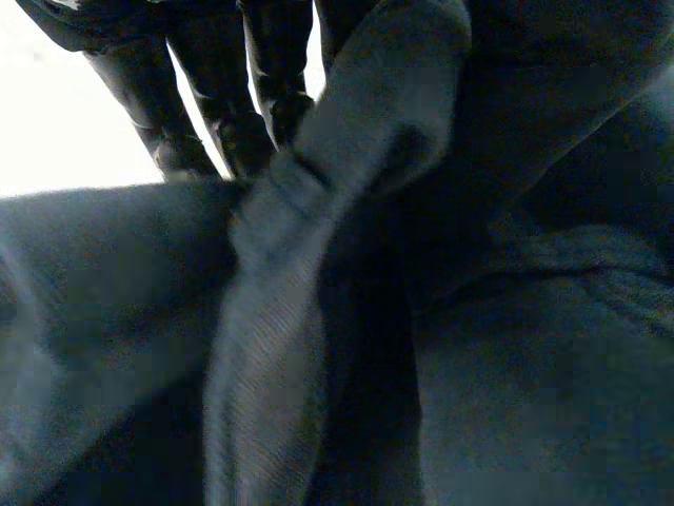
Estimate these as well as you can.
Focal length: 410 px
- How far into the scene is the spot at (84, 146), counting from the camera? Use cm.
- 46.9 centimeters
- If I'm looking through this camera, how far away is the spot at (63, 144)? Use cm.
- 46.6 centimeters
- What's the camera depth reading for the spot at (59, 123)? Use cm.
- 46.3 centimeters
